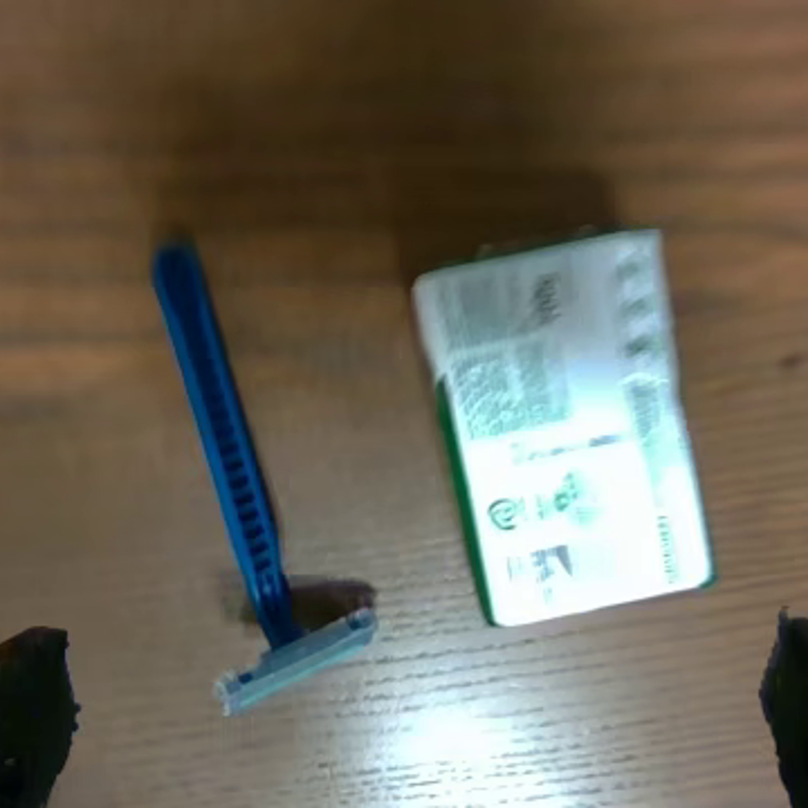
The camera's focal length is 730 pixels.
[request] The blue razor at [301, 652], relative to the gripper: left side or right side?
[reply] Left.
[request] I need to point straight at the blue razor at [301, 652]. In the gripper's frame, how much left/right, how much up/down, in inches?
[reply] Left by 1.0 inches, down by 2.4 inches.
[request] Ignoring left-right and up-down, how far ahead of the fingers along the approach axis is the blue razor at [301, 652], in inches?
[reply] Around 2.5 inches.
